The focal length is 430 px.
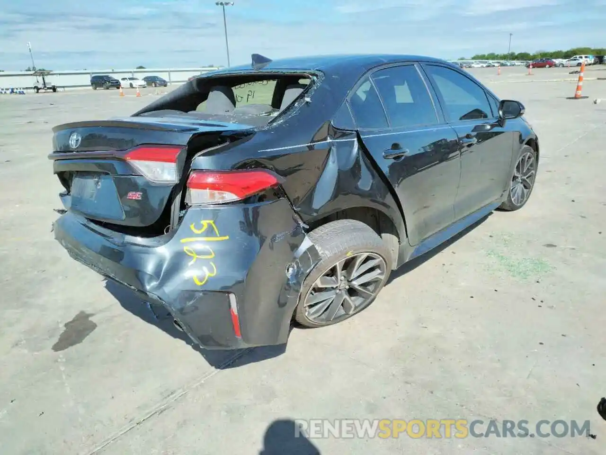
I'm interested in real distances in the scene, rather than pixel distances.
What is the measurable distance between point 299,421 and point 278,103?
2080 mm

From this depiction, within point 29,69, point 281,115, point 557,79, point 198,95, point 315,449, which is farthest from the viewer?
point 29,69

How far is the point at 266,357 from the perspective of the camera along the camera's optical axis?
253 cm

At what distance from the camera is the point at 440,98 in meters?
3.24

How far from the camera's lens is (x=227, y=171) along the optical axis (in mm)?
1939

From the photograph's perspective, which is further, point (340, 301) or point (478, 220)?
point (478, 220)

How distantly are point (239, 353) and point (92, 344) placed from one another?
95 cm

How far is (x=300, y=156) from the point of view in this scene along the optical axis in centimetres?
219

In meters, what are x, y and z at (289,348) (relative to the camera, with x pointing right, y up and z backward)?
(-0.08, -0.73, -2.60)

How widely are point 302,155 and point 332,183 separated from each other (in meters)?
0.26

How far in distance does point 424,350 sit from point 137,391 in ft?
5.37

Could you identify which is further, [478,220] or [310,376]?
[478,220]

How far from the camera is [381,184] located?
2605mm

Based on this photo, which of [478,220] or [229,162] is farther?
[478,220]

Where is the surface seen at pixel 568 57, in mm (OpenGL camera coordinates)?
(47112, 30133, -75875)

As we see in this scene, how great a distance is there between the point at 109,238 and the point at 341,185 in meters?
1.28

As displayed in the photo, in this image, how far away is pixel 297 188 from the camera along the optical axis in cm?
219

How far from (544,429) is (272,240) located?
153 centimetres

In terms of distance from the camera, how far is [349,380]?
2.31 m

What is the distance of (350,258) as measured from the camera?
8.63ft

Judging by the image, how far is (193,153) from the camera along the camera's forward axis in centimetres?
199

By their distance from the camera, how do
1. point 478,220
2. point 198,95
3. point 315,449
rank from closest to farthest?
point 315,449
point 198,95
point 478,220

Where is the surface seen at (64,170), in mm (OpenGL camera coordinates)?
(-1461, 349, -2613)
